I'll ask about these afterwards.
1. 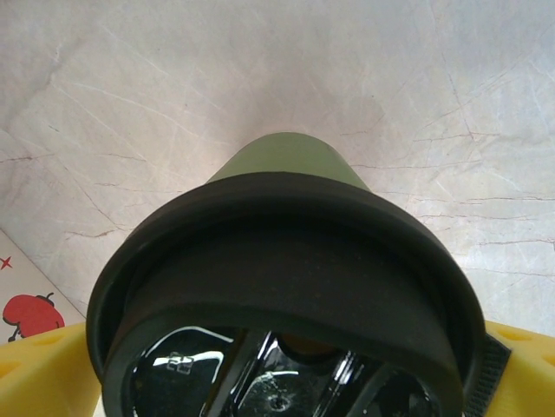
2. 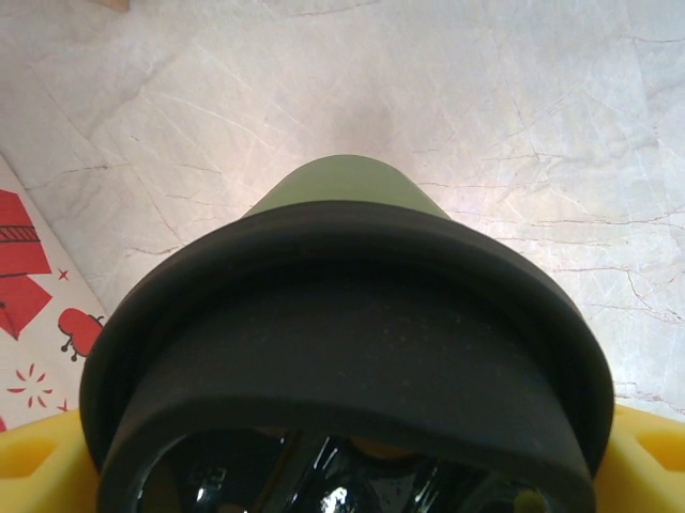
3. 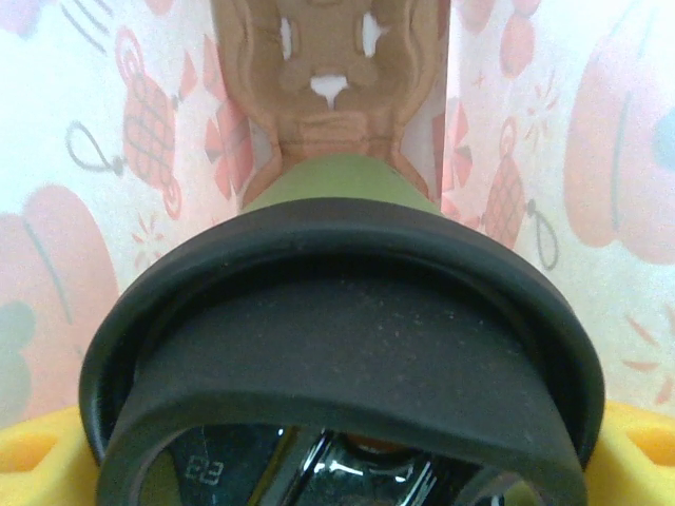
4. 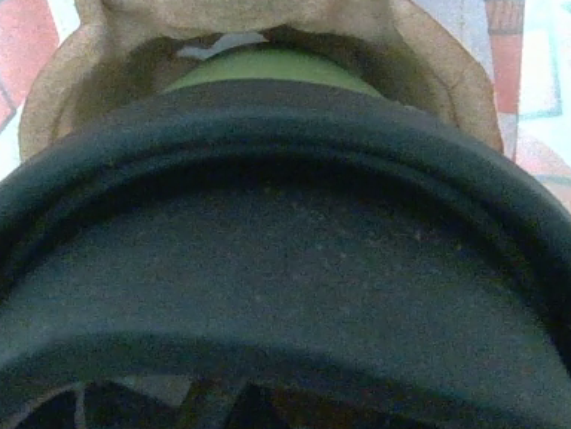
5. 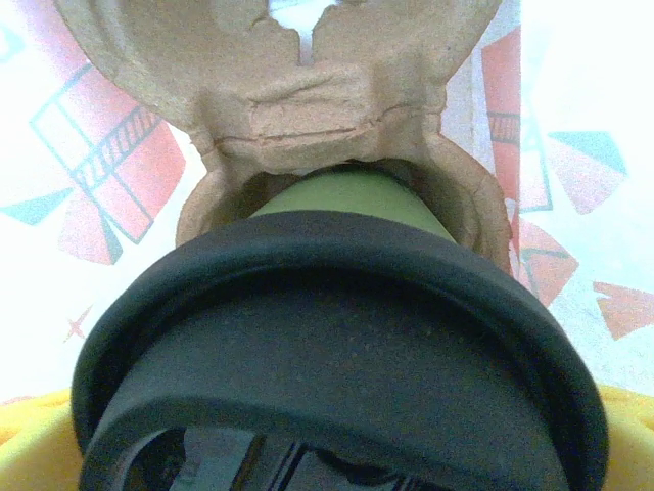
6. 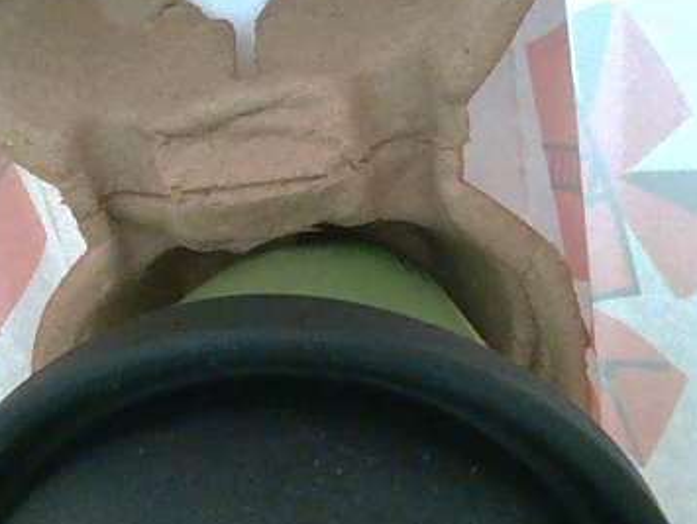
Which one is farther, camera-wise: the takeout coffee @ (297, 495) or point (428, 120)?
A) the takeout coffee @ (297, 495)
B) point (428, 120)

B

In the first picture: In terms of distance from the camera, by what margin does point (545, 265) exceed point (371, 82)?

4 centimetres

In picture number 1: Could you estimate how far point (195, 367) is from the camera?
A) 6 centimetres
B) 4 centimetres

A

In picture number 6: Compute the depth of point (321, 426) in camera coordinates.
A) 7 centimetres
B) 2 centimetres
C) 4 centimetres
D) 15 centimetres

A

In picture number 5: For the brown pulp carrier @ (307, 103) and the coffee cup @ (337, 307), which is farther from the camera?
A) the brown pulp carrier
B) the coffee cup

A

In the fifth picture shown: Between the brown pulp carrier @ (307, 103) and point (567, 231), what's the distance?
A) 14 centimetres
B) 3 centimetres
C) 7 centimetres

A

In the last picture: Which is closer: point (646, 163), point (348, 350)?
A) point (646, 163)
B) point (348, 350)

B

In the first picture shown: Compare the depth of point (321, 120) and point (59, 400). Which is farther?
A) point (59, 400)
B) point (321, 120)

B

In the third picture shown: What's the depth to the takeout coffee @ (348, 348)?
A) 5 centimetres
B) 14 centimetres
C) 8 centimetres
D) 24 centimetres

A

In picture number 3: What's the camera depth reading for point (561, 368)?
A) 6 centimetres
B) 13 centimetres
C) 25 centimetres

A

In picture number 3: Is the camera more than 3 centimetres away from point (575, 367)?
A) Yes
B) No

A

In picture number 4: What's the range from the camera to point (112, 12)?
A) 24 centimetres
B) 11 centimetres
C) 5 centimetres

B

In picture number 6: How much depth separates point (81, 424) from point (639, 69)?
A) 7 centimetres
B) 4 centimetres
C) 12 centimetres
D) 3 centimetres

C

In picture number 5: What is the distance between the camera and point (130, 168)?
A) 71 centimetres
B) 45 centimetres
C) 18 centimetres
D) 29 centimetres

C

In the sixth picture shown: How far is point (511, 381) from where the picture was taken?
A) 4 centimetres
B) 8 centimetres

B

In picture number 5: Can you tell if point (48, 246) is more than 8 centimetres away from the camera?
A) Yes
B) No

A

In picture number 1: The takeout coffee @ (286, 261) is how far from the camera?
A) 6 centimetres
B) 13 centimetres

A

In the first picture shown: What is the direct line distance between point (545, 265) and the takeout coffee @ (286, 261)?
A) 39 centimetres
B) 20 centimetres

B

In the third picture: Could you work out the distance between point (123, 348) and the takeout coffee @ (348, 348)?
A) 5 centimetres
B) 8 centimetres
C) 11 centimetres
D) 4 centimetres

D

